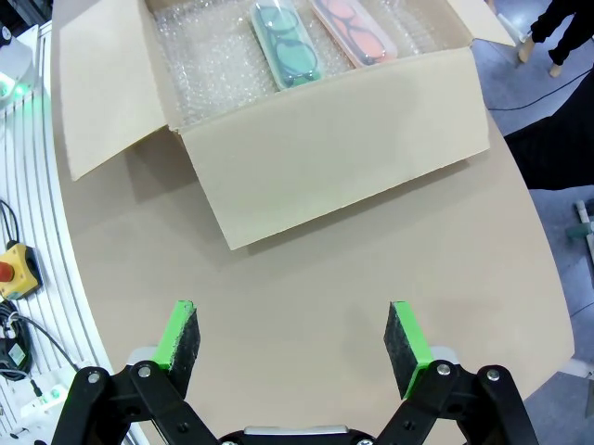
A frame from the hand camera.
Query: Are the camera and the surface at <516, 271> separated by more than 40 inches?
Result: no
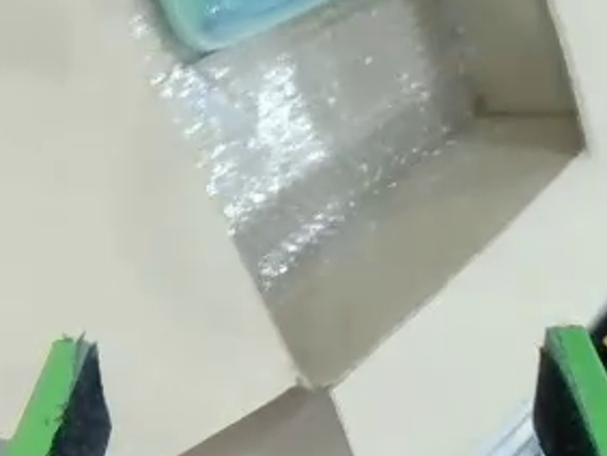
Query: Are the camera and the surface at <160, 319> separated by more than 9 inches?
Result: yes
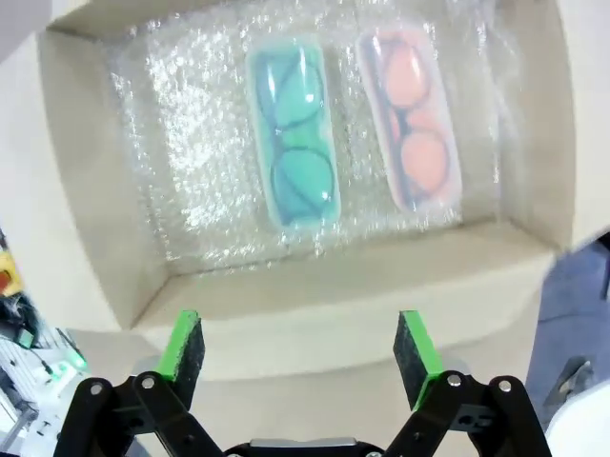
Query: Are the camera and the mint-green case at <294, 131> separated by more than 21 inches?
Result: no
